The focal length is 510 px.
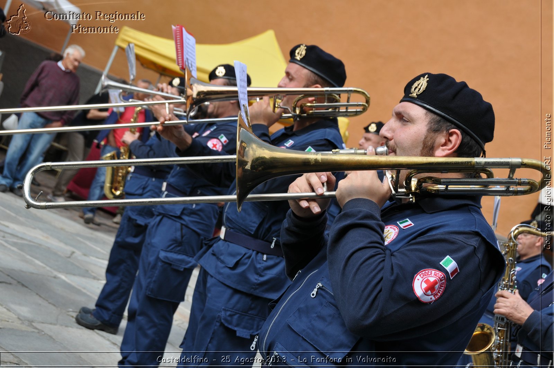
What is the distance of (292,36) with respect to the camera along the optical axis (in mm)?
9000

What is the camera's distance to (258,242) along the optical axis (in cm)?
284

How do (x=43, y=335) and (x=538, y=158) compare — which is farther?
(x=43, y=335)

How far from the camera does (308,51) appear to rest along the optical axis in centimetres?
329

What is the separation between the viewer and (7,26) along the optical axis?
268 cm

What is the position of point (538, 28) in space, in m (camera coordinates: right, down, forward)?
(1.90, -1.13, 3.73)

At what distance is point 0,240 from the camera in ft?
9.50

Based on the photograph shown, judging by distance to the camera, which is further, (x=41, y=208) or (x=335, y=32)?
(x=335, y=32)

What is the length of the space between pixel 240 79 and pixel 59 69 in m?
3.26

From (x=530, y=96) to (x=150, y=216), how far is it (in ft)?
11.1

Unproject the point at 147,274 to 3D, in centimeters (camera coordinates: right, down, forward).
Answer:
(-93, 65, 367)

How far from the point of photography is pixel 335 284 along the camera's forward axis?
1.52m

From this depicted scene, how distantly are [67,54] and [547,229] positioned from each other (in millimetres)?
4032

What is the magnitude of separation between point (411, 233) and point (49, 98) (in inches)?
122

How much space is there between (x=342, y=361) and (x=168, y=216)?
2538 mm

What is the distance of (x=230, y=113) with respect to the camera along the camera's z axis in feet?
13.4

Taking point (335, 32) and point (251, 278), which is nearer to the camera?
point (251, 278)

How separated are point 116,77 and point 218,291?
19.9 feet

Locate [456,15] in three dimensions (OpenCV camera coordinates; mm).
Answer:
(2095, -1968, 5961)

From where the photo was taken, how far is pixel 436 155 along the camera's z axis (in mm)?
1714

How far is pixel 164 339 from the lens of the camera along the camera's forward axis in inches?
142

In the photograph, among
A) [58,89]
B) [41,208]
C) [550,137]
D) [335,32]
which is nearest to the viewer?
[41,208]

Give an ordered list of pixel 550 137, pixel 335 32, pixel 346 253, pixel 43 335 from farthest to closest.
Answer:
1. pixel 335 32
2. pixel 43 335
3. pixel 550 137
4. pixel 346 253
